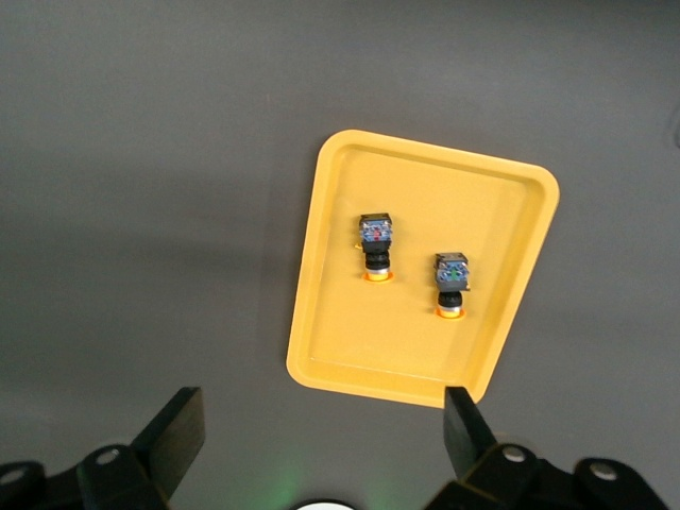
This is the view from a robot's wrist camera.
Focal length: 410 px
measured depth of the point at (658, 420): 58.7 centimeters
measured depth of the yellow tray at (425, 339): 54.5 centimeters
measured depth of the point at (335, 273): 51.1 centimeters
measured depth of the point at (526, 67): 42.4 centimeters
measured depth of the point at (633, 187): 46.7 centimeters
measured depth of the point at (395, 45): 41.9 centimeters
